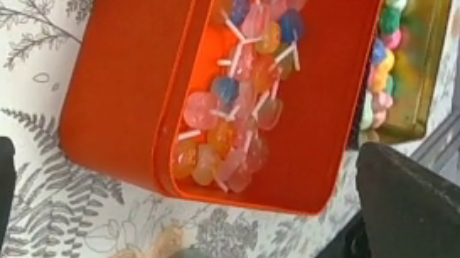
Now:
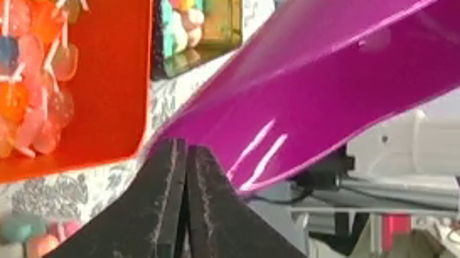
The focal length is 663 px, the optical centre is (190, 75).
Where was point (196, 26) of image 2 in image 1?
[383, 109]
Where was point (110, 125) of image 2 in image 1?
[300, 180]
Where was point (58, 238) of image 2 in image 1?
out of view
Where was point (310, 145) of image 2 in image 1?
moved
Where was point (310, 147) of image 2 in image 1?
moved
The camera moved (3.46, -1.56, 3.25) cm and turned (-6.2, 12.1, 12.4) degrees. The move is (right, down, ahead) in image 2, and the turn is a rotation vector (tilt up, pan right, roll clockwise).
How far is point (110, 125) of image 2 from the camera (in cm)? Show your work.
Same point in image 1: (300, 180)
Lens distortion: small
Without the rotation = (300, 180) rotated by (6.2, -12.1, -12.4) degrees = (171, 96)
Disparity in x = 171 - 110 = 61 px
Pixels from centre = 171 - 190 = -19 px
Depth = (focal length * move right - pixels from centre * move ahead) / disparity = (663 * 3.46 - (-19) * 3.25) / 61 = (2293.98 - (-61.75)) / 61 = 2355.73 / 61 = 38.6 cm
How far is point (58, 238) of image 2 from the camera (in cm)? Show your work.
Same point in image 1: out of view, so can't triangulate
Depth by eye: about 34.3 cm
